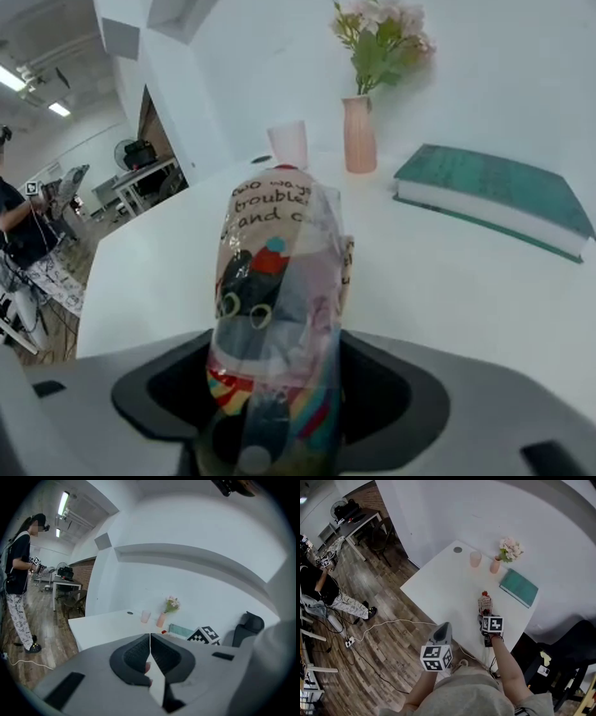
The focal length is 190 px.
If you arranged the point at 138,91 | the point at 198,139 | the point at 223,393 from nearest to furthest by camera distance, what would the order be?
the point at 223,393
the point at 198,139
the point at 138,91

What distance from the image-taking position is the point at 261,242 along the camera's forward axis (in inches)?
3.16

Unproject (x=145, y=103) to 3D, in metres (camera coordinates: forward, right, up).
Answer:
(1.385, -1.535, 1.434)

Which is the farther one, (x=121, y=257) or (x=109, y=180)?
(x=109, y=180)

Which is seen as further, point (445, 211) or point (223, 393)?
point (445, 211)

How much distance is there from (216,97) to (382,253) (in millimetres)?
912

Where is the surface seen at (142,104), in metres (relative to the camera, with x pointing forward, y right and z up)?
(1.352, -1.552, 1.401)

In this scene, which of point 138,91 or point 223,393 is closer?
point 223,393

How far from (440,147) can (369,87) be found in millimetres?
160

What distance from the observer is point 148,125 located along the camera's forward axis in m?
2.226

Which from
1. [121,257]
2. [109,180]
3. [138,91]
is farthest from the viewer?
[109,180]

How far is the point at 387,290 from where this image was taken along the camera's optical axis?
6.15 inches

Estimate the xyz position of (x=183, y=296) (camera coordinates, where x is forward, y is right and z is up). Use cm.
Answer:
(18.4, -12.5, -6.5)

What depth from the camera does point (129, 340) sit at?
143 millimetres

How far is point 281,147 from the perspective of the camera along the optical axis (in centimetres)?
36.3

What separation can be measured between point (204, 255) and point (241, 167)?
36.3cm

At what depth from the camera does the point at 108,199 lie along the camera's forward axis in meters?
3.342

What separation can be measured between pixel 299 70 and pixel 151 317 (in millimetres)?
572

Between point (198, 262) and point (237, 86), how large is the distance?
67.5 cm

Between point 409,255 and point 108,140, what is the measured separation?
5652 mm

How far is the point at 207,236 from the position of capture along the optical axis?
266mm

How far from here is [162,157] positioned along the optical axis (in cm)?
209.3

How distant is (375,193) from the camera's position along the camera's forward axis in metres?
0.272
